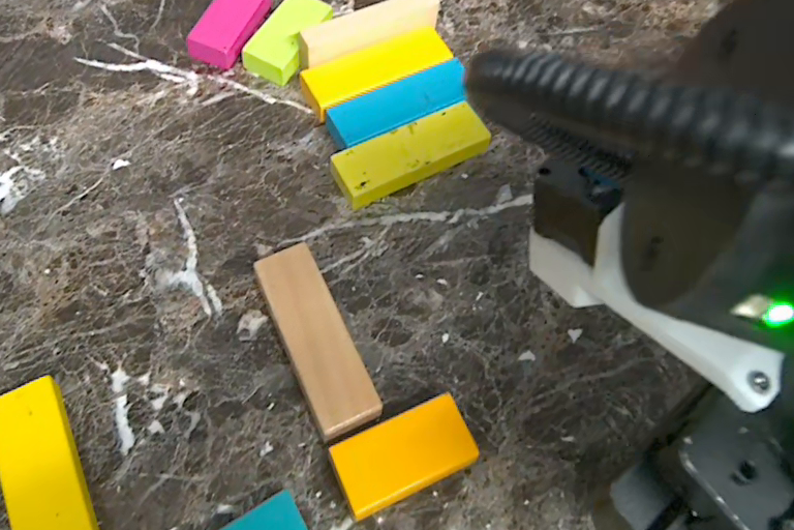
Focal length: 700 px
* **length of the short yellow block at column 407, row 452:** 5.9 centimeters
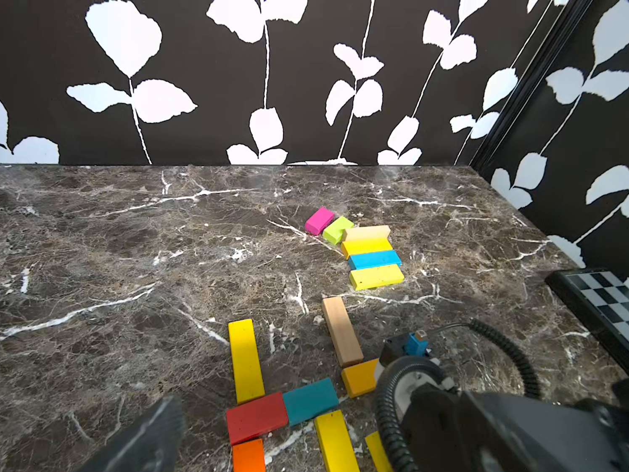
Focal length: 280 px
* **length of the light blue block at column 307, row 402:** 5.7 centimeters
